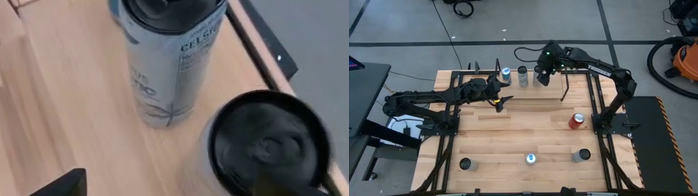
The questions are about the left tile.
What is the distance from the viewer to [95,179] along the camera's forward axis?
284 mm

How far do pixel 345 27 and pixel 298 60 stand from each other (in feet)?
0.826

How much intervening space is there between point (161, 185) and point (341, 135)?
114.2cm

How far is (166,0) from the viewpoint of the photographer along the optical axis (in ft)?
0.554

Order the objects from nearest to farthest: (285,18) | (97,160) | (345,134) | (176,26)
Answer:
(176,26) → (97,160) → (345,134) → (285,18)

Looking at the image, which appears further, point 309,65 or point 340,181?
point 309,65

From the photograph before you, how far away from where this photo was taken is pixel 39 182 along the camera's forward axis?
1.055ft

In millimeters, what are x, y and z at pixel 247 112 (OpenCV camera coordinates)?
(33, 7, 152)

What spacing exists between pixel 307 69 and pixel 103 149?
3.869 ft

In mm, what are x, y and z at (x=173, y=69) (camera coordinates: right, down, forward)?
(-1, -16, 188)

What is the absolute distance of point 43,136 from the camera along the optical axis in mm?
338

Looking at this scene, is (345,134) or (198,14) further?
(345,134)

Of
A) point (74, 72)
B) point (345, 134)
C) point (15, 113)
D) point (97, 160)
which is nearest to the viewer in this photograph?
point (97, 160)

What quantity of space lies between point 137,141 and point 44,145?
0.368ft

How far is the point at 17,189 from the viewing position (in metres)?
0.317

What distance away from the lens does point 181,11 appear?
166 millimetres

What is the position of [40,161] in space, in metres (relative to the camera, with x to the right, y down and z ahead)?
(-0.143, 0.067, 0.329)

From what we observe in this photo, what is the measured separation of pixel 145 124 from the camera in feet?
0.996

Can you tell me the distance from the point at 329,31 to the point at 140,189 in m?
1.310

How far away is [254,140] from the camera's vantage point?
146 millimetres

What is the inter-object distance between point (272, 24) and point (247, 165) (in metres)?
1.310

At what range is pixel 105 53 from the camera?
324 millimetres
